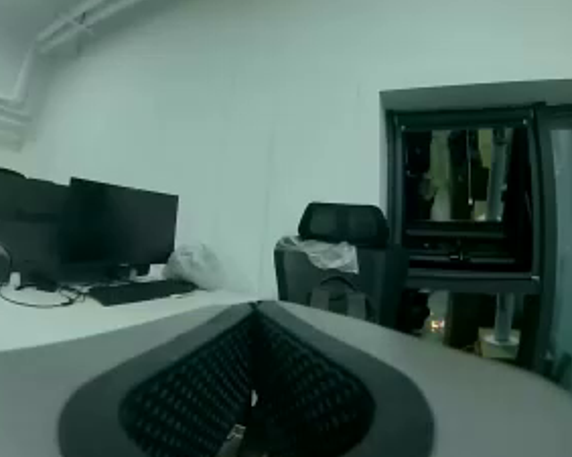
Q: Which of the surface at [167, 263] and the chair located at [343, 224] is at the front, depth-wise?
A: chair located at [343, 224]
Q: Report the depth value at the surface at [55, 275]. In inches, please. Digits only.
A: 46.2
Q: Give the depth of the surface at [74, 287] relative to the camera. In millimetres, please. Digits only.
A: 1190
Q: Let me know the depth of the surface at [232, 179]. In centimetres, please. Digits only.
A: 178.7
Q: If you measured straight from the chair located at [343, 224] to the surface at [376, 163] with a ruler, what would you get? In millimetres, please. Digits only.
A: 355
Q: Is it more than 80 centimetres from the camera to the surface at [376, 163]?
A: yep
